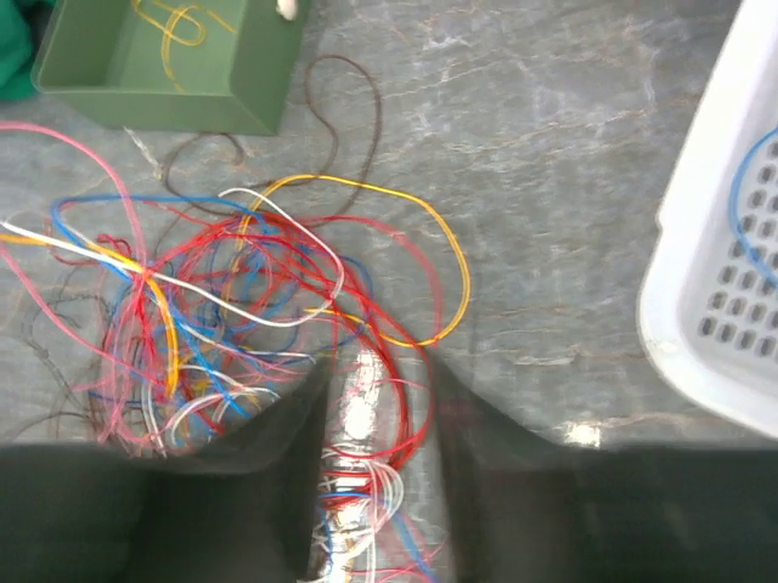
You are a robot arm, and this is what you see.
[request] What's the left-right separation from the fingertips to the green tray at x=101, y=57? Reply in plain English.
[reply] Taken left-right from the claw, the green tray at x=101, y=57 is located 25.6cm left.
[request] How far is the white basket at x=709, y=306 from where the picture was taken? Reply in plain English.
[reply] The white basket at x=709, y=306 appears at a camera distance of 26.3cm.
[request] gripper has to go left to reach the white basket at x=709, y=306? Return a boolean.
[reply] False
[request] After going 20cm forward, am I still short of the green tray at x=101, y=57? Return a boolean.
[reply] True
